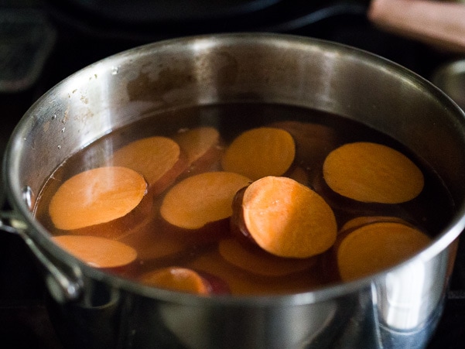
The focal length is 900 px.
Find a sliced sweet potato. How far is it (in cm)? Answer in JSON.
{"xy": [253, 280], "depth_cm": 45.5}
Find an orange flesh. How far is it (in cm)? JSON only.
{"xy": [372, 173], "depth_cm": 52.5}
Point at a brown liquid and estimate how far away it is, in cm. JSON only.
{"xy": [308, 159], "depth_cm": 53.8}
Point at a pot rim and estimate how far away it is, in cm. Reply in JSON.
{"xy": [247, 299], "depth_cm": 37.8}
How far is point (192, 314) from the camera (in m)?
0.394
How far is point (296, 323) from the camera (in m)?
0.402
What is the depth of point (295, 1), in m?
0.689
